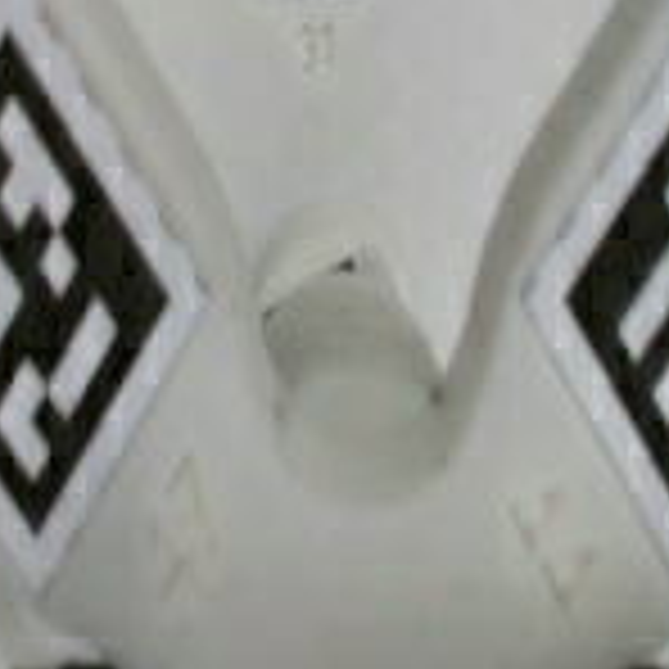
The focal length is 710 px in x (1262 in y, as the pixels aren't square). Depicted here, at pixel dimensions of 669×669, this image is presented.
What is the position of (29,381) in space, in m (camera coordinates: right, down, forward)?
(-0.025, 0.002, 0.057)

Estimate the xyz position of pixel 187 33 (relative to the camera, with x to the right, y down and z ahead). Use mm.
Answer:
(-36, -42, 175)

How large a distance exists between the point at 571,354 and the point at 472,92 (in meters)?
0.13

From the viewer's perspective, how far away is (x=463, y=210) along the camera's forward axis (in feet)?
0.60

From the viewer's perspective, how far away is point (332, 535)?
62 mm

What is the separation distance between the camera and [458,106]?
0.590ft

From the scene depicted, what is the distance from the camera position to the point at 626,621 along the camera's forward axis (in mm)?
63

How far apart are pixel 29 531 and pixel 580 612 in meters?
0.05

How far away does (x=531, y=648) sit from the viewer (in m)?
0.06

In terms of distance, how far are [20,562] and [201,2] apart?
127 mm

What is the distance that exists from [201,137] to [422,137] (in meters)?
0.06

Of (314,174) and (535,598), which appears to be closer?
(535,598)

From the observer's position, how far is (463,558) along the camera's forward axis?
0.205 ft

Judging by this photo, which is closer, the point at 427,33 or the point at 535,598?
the point at 535,598

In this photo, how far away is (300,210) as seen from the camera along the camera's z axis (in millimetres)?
181

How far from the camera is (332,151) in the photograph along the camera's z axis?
18.0 centimetres

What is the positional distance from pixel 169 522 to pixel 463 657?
27 mm

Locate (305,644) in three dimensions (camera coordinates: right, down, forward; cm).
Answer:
(-0.3, 1.6, 6.4)

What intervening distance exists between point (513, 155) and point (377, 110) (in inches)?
1.37

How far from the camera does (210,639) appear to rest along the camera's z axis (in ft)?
0.21

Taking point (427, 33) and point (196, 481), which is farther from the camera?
point (427, 33)
